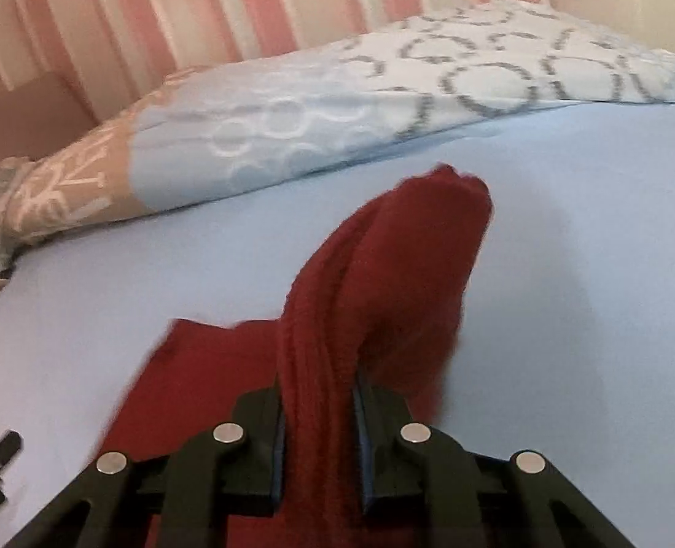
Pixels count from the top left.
What distance separates the patterned pillow at 374,88 from the camera in centimeters?
Answer:
About 58.7 cm
I'm trying to figure out if the spot at pixel 580,385 or the spot at pixel 159,104 is closer to the camera. Which?
Answer:
The spot at pixel 580,385
How far does the spot at pixel 289,23 lie from the point of view of this shot in centimeters?
Answer:
About 127.2 cm
does the spot at pixel 249,432 sit further than 11 cm away from the lens
Answer:
No
How far off is the spot at pixel 38,29 from whoever took this picture in centimeters?
Answer:
About 114.5 cm
From this vantage point, how far off is the spot at pixel 204,279 in centimeters?
Answer:
About 48.8 cm
How far does the camera sit from the spot at pixel 208,319 in centimeters?
Answer:
About 42.4 cm
What's the length of the vector from the spot at pixel 249,432 to the patterned pillow at 374,88 in centimeters?
Answer:
About 62.1 cm
